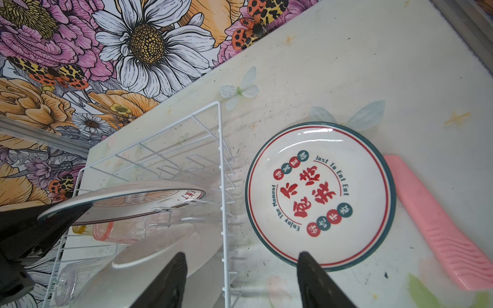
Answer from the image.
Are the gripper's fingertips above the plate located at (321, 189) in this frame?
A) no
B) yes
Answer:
A) no
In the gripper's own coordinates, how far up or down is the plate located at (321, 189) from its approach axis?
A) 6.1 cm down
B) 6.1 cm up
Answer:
A) 6.1 cm down
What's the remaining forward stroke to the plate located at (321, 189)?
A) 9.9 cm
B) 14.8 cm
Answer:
B) 14.8 cm
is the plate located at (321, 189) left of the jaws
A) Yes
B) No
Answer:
B) No
